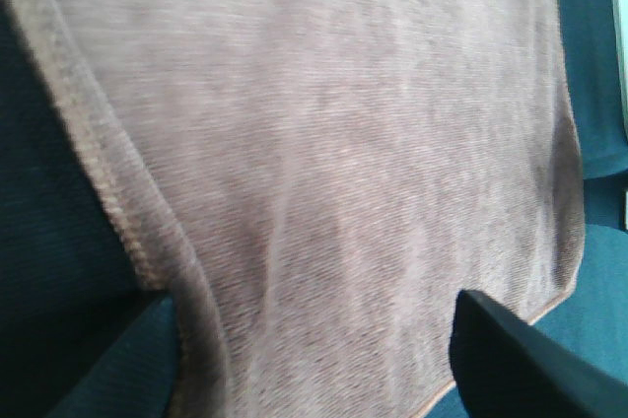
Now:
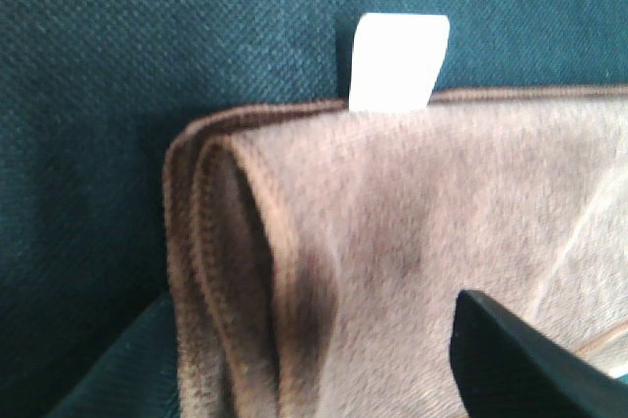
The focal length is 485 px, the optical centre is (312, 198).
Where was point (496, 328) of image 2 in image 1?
on the gripper
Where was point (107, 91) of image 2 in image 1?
out of view
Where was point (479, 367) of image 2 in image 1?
on the gripper
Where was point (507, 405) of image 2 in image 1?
on the gripper
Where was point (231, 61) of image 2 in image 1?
out of view
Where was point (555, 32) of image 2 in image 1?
out of view
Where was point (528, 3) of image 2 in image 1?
out of view
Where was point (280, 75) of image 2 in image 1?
out of view
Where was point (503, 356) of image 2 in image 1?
on the gripper
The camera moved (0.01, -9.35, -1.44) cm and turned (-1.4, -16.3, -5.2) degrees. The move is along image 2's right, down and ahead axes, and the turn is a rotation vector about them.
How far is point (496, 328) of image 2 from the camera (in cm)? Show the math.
Match in image 1: it moves with the camera, so can't triangulate
Depth ≈ 9.7 cm
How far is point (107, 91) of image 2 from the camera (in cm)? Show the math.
Match in image 1: out of view, so can't triangulate
Depth ≈ 11.6 cm
